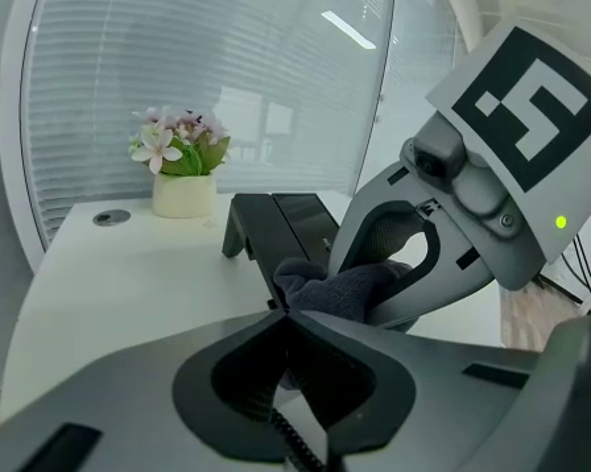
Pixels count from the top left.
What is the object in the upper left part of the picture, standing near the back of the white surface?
A pot of flowers
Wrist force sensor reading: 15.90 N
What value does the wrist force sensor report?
15.90 N
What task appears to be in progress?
Wiping a black object with a cloth
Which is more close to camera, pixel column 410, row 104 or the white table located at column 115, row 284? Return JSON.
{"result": "white table located at column 115, row 284"}
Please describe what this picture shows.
Two robotic grippers are positioned over a white table, with a dark cloth held near a black stand-like object and a pot of flowers standing in front of a window with blinds.
